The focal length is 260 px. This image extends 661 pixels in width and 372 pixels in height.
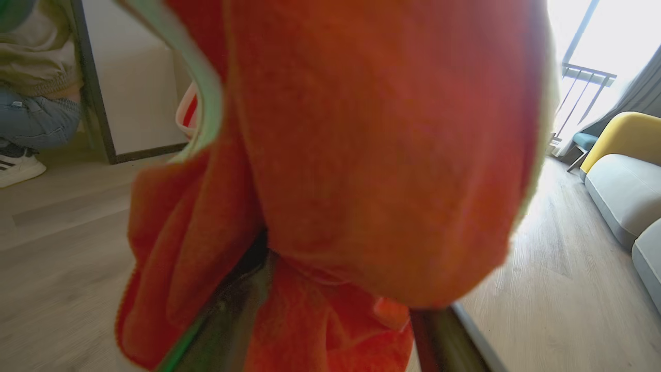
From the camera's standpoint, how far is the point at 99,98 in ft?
3.344

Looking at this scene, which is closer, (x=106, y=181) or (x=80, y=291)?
(x=80, y=291)

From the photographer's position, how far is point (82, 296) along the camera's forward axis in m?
0.589

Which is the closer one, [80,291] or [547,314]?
[80,291]

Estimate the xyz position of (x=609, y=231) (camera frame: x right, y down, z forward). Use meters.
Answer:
(1.490, 0.257, 1.291)

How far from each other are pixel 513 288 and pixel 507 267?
10.6 centimetres

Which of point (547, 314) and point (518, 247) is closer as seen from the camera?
point (547, 314)

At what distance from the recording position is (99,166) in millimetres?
1119

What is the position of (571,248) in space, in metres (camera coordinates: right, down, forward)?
(1.081, 0.292, 1.102)

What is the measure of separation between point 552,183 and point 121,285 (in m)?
2.460

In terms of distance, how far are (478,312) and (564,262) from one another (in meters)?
0.598

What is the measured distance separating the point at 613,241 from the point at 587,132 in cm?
159.3

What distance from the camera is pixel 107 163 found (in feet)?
3.791

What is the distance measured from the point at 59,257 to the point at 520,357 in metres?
1.271

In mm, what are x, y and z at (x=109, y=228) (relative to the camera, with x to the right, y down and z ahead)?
(-717, 146, 801)

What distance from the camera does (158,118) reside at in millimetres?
1241

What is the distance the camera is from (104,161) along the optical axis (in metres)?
1.160

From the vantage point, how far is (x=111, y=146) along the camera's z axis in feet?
3.710

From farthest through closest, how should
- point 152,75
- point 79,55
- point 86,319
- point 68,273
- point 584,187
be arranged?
point 584,187 > point 152,75 > point 79,55 > point 68,273 > point 86,319

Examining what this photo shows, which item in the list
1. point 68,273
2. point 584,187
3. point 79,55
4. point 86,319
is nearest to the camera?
point 86,319

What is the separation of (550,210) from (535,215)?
180 millimetres

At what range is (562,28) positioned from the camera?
226.9 cm

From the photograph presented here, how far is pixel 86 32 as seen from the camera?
0.880 m
